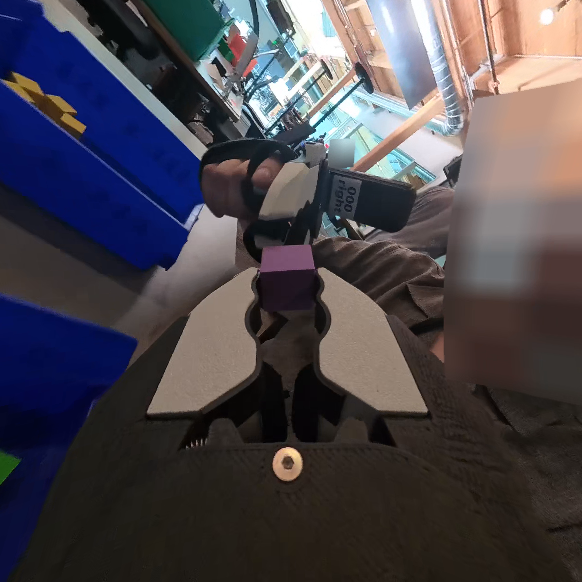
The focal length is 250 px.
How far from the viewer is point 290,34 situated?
2.085 metres

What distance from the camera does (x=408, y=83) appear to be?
366.1 centimetres

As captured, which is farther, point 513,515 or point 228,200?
point 228,200

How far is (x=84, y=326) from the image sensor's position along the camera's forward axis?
157 millimetres

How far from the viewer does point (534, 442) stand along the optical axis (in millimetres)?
230

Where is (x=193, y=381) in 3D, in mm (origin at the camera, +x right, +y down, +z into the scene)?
(-27, 25, 70)

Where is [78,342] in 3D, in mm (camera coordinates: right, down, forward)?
(-137, 33, 162)

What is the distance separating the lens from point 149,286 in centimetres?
34.0

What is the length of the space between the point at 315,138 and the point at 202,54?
385.3cm

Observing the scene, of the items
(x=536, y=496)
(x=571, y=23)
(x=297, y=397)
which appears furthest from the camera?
(x=571, y=23)

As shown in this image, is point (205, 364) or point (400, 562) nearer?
point (400, 562)

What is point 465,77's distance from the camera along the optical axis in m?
3.157

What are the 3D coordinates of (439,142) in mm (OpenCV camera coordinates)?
(2532, -2525, 4304)

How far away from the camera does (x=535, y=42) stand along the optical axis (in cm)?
276.0

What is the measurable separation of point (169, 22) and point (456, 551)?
84.73 inches

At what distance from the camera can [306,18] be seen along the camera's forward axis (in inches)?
191.27

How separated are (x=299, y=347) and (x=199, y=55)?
75.80 inches

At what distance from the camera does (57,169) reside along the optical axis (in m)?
0.251

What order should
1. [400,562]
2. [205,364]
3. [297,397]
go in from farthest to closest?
[297,397], [205,364], [400,562]

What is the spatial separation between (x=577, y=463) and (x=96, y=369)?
39.7 centimetres

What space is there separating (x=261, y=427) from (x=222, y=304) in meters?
0.284

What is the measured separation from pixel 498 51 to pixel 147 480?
5075 millimetres

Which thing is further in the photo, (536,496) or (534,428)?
(534,428)
